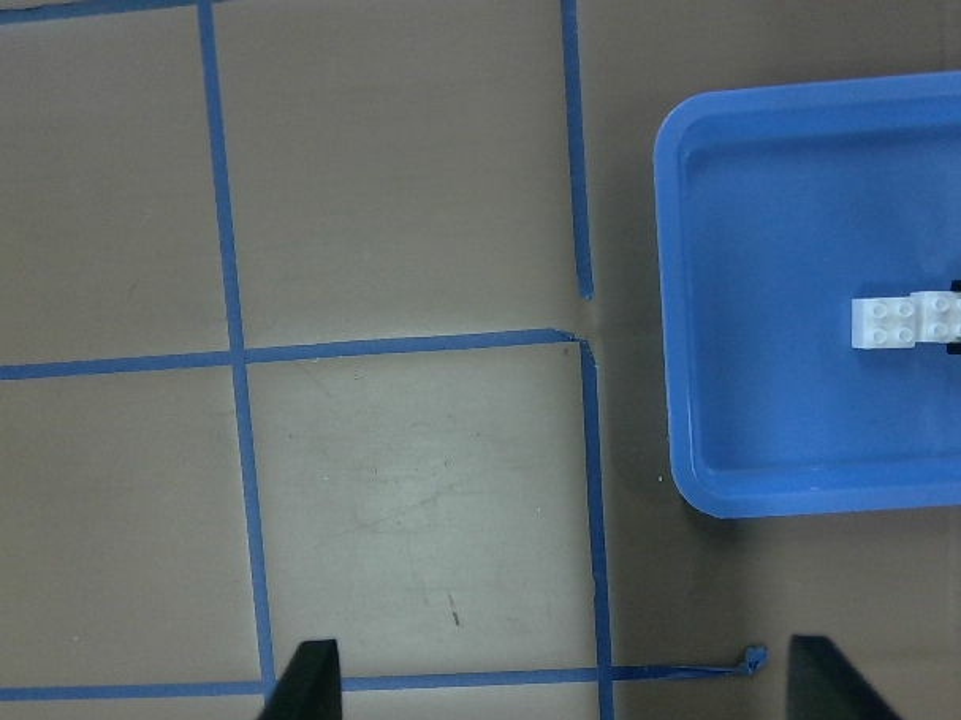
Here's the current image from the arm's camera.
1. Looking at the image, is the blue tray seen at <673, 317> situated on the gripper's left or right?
right
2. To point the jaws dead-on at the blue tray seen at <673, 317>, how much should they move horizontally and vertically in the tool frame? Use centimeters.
9.0 to the right; 6.6 up
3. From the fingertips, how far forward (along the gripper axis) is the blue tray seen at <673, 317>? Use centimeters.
30.9
